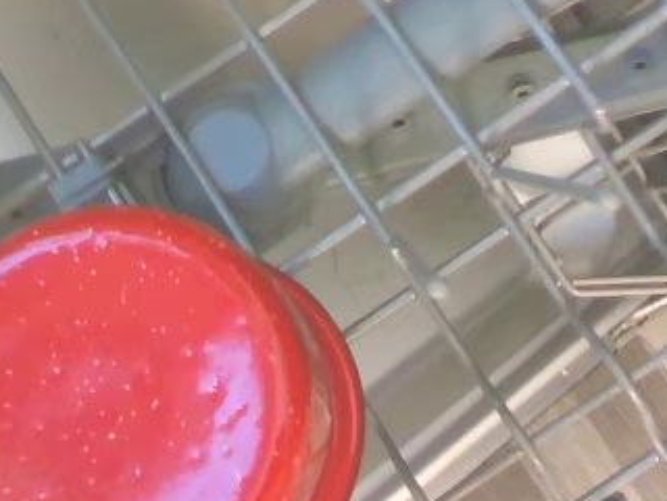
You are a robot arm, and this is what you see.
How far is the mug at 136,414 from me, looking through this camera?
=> 241 mm
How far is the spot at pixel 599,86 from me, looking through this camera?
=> 357 mm
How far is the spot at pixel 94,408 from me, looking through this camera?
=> 241 mm
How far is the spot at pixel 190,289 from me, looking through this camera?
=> 243 mm
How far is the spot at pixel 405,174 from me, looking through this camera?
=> 367 mm
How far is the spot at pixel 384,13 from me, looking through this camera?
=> 341 mm
